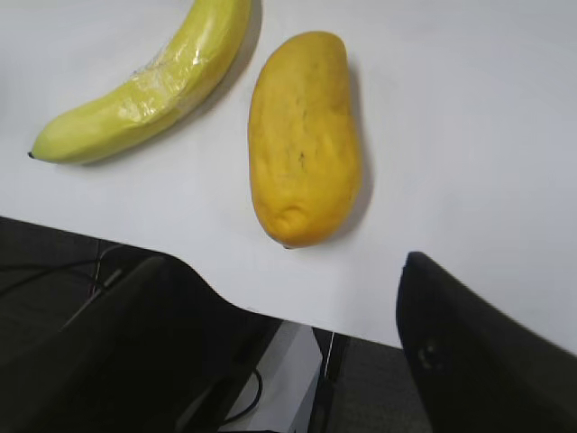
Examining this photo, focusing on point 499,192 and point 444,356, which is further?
point 499,192

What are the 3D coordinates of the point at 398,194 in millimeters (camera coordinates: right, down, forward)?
(59, -3, 241)

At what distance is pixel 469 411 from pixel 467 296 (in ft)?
0.08

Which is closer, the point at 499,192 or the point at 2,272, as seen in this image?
the point at 499,192

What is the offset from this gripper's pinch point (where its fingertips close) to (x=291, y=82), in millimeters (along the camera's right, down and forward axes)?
(2, -81, 87)

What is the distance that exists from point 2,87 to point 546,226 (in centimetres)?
33.6

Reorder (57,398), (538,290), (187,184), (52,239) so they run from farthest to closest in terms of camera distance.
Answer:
(52,239), (187,184), (538,290), (57,398)

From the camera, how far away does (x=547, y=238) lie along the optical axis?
22.6 cm

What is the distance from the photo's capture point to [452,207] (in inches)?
9.27

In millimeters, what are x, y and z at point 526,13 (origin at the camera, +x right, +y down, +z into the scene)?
(120, -95, 226)

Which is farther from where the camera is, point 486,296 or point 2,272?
point 2,272

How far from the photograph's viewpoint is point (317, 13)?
0.25m

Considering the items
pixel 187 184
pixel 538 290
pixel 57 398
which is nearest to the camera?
pixel 57 398

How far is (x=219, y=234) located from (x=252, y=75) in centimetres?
9.5

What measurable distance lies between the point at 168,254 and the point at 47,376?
0.21 m

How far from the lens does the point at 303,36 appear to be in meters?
0.21

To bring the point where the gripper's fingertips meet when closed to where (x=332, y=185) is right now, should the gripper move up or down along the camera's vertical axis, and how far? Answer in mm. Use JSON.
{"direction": "up", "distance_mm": 32}

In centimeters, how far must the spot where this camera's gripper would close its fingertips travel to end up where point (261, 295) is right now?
14.3

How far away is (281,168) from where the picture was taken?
208mm

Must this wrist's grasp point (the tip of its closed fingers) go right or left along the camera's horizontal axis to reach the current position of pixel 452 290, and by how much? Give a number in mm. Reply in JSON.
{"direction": "right", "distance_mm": 37}

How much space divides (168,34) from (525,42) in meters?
0.20

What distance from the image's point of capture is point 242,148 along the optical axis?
259mm

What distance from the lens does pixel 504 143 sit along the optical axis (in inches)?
9.03

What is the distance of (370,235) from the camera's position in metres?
0.24

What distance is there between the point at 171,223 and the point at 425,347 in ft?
0.65

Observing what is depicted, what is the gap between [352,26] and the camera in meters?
0.24

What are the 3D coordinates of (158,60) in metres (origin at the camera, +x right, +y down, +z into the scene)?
(-0.071, -0.075, 0.239)
